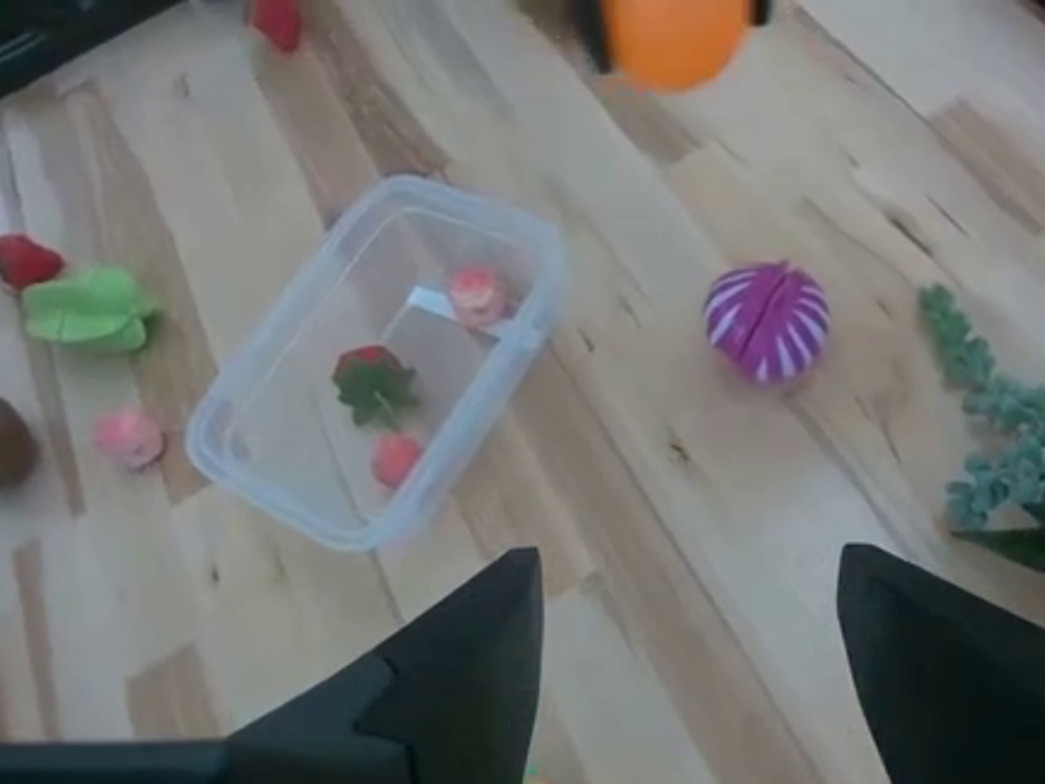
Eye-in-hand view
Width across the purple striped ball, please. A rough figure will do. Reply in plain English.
The real-world width of the purple striped ball is close to 5 centimeters.
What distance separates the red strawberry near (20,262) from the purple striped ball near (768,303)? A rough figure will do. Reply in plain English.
The red strawberry near (20,262) and the purple striped ball near (768,303) sit about 44 centimeters from each other.
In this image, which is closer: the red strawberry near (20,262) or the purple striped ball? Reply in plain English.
Measured from the camera, the closer of the red strawberry near (20,262) and the purple striped ball is the purple striped ball.
